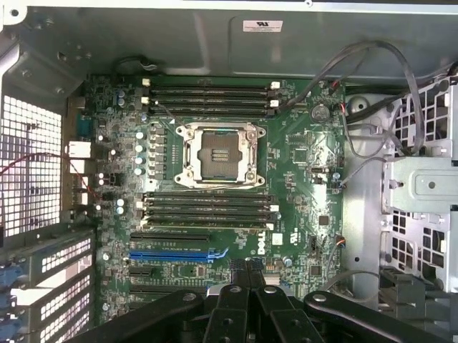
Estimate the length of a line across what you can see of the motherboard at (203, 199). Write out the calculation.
True size ≈ 28.9 cm
Edges: (93, 199), (341, 199)
Size in the image = 341 - 93 = 248 px
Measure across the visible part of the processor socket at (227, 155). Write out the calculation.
True size ≈ 8.3 cm
Edges: (183, 154), (256, 156)
Size in the image = sqrt((256 - 183)^2 + (156 - 154)^2) = 73 px
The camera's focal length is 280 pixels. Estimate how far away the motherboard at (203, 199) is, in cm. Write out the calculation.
Depth = focal length * true size / size in the image = 280 * 28.9 / 248 = 32.6 cm
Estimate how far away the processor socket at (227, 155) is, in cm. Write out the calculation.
Depth = focal length * true size / size in the image = 280 * 8.3 / 73 = 31.8 cm
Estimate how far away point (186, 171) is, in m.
0.323
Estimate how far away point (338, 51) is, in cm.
25.8
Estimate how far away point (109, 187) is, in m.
0.327
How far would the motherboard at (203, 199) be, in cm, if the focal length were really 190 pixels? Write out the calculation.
Depth = focal length * true size / size in the image = 190 * 28.9 / 248 = 22.1 cm
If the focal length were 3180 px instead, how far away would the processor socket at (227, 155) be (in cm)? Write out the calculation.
Depth = focal length * true size / size in the image = 3180 * 8.3 / 73 = 361.6 cm
